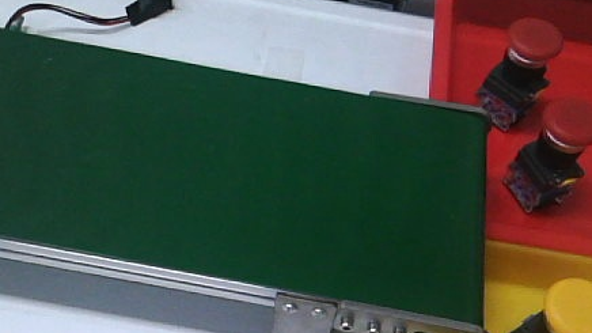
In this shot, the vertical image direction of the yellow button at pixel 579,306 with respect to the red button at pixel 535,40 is down.
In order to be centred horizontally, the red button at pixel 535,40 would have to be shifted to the left.
